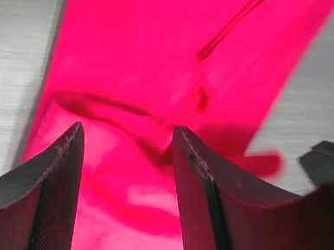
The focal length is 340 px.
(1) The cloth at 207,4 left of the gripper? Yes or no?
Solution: No.
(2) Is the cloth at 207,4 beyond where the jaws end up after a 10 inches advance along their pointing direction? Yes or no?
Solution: No.
